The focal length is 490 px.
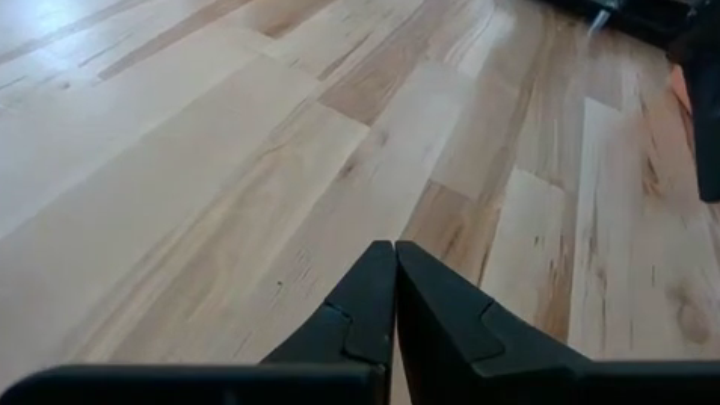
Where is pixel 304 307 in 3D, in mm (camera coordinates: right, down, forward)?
(-23, 42, 199)

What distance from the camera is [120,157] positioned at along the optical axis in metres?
0.225

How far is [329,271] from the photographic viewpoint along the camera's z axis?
21.4 cm

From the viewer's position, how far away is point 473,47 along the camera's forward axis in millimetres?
412

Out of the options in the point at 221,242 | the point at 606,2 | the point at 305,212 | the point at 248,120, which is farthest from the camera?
the point at 606,2

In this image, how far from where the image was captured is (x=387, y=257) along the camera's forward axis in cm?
9.6

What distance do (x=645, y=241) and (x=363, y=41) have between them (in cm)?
23.3

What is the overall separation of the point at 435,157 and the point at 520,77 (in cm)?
15.3

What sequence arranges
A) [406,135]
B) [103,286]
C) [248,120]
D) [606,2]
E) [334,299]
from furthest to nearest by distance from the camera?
1. [606,2]
2. [406,135]
3. [248,120]
4. [103,286]
5. [334,299]

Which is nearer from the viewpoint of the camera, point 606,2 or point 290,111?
point 290,111

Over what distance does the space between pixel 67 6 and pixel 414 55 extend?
0.781 ft

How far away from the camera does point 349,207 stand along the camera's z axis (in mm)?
243

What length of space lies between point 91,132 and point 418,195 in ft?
0.547

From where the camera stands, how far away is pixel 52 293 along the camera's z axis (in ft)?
0.570

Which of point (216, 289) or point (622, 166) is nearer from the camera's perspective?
point (216, 289)

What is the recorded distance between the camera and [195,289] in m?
0.191

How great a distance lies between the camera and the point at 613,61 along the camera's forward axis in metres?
0.476

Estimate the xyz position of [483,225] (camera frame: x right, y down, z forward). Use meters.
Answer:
(0.066, 0.012, 0.262)

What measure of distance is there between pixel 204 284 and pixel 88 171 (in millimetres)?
78

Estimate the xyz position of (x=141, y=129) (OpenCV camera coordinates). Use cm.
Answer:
(-11.0, -3.7, 24.1)

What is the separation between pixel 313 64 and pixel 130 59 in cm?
11.3

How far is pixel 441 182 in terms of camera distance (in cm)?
27.7

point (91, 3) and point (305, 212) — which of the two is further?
point (91, 3)
